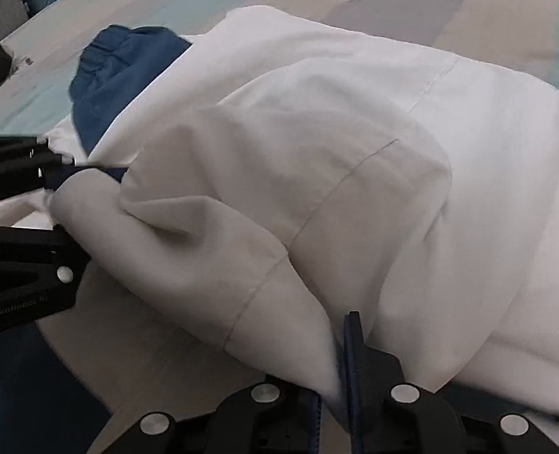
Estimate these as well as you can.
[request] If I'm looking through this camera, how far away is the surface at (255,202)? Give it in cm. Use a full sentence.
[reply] Along the camera's viewing axis, the surface at (255,202) is 11.9 centimetres out.
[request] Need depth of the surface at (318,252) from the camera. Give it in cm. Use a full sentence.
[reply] The distance from the camera to the surface at (318,252) is 11.3 centimetres.
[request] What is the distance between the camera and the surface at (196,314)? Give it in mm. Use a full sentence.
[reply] The distance between the lens and the surface at (196,314) is 93 millimetres.
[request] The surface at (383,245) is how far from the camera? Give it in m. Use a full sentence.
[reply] From the lens, the surface at (383,245) is about 0.117 metres away.
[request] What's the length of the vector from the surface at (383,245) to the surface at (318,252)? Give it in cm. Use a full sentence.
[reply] The surface at (383,245) and the surface at (318,252) sit about 2.3 centimetres from each other.
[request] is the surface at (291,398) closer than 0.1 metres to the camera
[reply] Yes.
